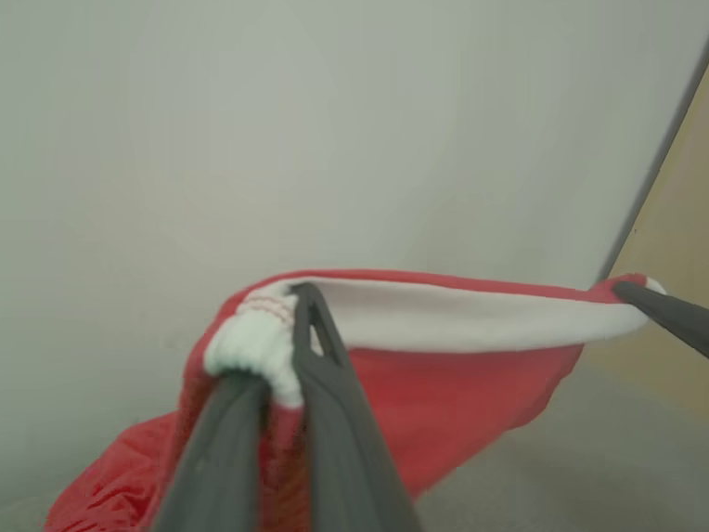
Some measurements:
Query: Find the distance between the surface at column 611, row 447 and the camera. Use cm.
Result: It's about 51.0cm away.
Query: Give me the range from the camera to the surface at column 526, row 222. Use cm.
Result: Roughly 81.4cm from the viewpoint.
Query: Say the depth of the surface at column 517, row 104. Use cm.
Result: Close to 66.9cm.
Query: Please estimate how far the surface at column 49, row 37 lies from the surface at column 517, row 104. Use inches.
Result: Roughly 23.2in in a straight line.
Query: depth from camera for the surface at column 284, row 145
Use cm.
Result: About 41.0cm.
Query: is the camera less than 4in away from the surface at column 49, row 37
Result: Nope
